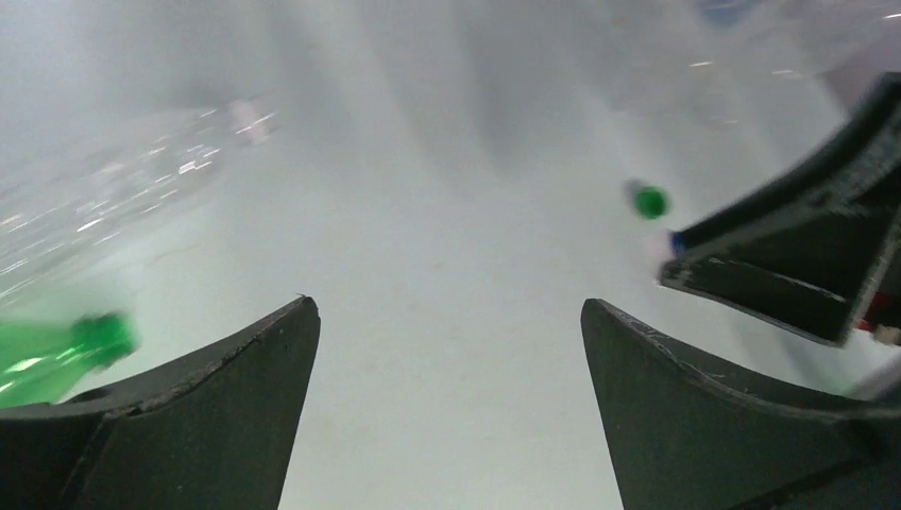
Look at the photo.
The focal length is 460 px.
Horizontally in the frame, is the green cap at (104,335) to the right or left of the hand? left
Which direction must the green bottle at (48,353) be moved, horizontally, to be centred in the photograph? right
